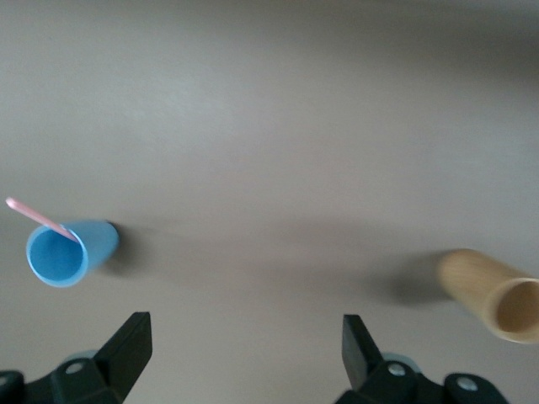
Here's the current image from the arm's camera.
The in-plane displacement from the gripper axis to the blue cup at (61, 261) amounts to 28.2 cm left and 5.5 cm down.
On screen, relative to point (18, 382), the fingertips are higher.
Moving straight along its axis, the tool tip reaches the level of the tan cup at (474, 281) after 23.7 cm.
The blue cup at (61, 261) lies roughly 40.7 cm from the fingertips.
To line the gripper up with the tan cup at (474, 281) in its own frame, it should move 27.1 cm right and 6.8 cm down.
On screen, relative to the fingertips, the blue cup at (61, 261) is higher.
